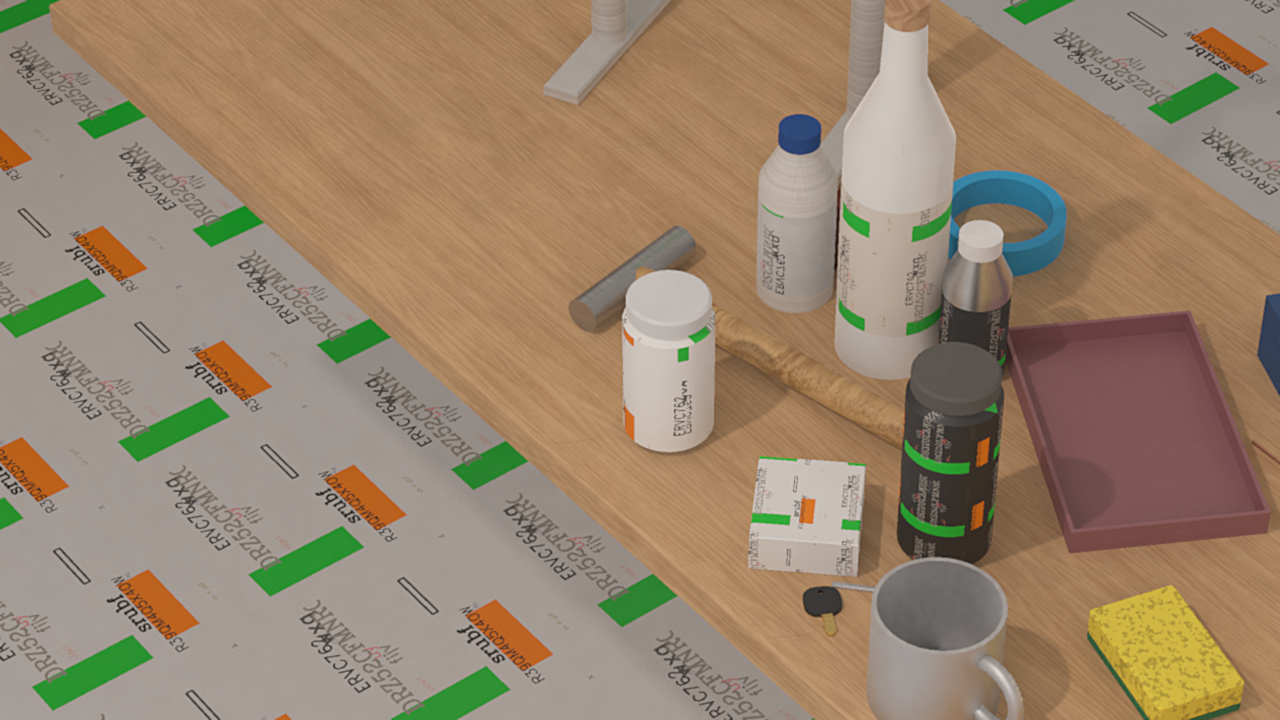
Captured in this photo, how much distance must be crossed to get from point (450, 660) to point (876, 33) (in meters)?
1.028

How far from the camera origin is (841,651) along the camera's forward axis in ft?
7.345

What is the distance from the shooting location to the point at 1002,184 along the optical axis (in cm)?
257.2

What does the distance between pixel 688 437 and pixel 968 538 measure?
0.216 m

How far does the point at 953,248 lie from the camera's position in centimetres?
252.5

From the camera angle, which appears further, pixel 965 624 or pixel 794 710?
pixel 794 710

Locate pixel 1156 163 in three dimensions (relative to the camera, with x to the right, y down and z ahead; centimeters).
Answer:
(39.1, -14.9, 262.0)

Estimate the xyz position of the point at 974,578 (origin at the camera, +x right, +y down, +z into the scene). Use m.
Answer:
(0.211, 0.138, 2.184)

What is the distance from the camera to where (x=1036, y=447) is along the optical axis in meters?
2.375

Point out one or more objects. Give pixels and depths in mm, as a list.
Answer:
- bottle (977, 291): 2370 mm
- box (807, 516): 2290 mm

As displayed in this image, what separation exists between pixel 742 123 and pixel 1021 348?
329 mm

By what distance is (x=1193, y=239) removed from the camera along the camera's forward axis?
8.373 ft

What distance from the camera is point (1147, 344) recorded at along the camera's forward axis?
2.459m

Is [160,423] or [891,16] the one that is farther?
[160,423]

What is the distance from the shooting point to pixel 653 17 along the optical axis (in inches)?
108.54

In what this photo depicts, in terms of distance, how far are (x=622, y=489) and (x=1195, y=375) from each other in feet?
1.369

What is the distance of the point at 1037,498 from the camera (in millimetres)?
2345

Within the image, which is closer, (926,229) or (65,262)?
(926,229)
